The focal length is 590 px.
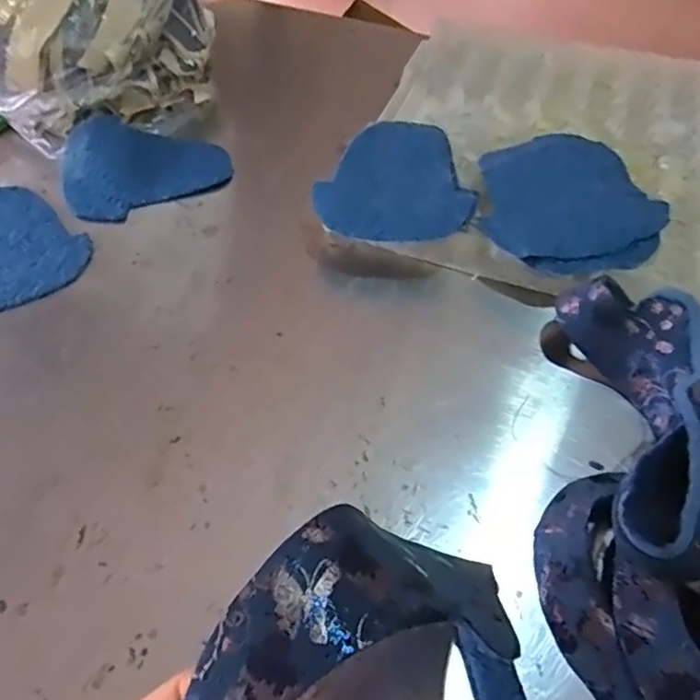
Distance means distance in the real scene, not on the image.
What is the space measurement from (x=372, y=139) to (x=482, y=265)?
16.1 centimetres

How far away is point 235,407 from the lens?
0.41 metres

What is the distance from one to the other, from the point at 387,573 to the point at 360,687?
0.682 ft

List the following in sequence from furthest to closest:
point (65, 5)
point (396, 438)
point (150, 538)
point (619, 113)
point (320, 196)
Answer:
point (619, 113) → point (65, 5) → point (320, 196) → point (396, 438) → point (150, 538)

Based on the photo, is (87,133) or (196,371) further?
(87,133)

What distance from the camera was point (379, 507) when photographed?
36.4 centimetres

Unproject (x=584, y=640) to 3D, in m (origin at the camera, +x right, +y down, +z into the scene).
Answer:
(0.122, 0.152, 0.310)

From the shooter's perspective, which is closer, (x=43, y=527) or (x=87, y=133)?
(x=43, y=527)

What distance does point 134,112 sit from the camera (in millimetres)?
628

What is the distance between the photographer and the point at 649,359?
40.0 cm

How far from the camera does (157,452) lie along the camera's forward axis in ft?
1.28

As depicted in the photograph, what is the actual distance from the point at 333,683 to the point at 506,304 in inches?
11.73

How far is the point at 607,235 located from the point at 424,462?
0.770ft

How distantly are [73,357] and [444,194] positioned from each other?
1.039 ft

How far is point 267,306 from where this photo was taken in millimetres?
473

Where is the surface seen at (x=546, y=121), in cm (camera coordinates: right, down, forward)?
(19.8, -23.1, 59.9)

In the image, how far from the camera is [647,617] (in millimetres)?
303

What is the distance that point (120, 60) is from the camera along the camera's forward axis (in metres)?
0.57

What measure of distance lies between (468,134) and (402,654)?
47.6cm

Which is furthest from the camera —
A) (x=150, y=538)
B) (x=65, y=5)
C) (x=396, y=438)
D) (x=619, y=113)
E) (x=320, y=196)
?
(x=619, y=113)

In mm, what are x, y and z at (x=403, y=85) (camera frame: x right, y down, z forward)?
(59, -292, 655)

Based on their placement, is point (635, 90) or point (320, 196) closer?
point (320, 196)

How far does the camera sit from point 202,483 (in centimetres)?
37.5
